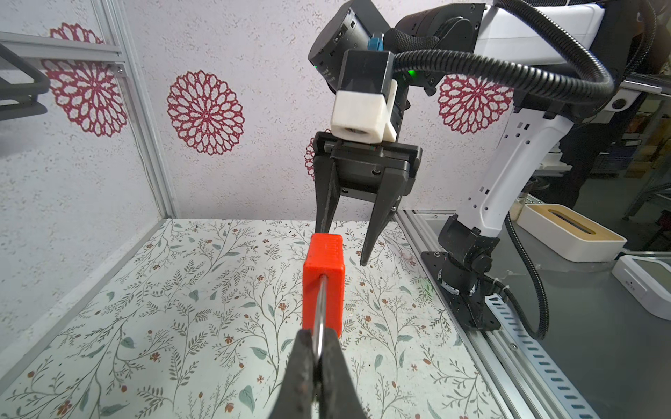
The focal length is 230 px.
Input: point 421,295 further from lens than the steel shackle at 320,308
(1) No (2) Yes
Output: 2
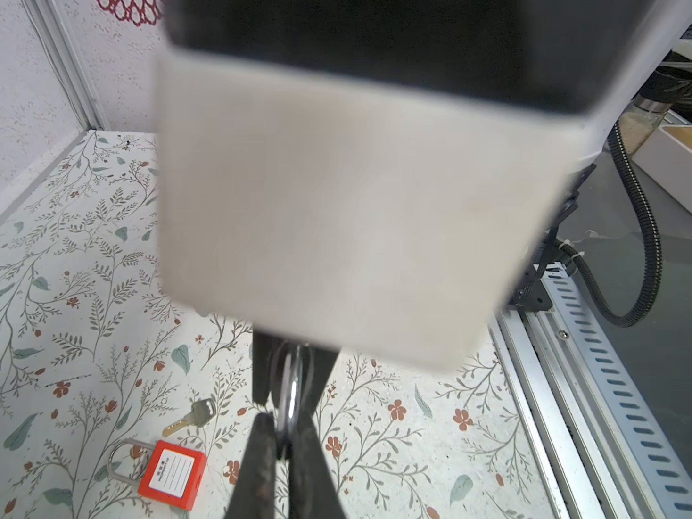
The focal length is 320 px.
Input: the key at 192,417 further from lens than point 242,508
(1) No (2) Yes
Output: 2
